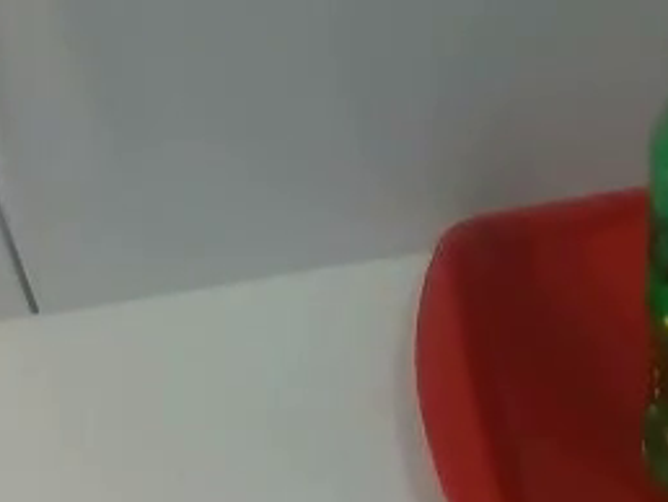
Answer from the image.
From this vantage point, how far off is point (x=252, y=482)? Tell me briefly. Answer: Point (x=252, y=482) sits about 63.0 cm away.
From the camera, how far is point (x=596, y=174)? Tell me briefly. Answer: Looks like 70.1 cm.
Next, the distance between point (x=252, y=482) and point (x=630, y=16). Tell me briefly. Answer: It comes to 24.3 cm.
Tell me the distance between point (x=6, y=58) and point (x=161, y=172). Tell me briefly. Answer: Close to 8.1 cm.
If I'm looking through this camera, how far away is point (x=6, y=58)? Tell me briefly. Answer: 62.3 cm.
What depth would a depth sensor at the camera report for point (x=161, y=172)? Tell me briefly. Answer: I'd say 67.0 cm.
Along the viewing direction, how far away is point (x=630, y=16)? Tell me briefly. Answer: The depth is 64.6 cm.
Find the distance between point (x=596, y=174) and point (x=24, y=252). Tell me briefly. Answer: Roughly 25.0 cm in a straight line.
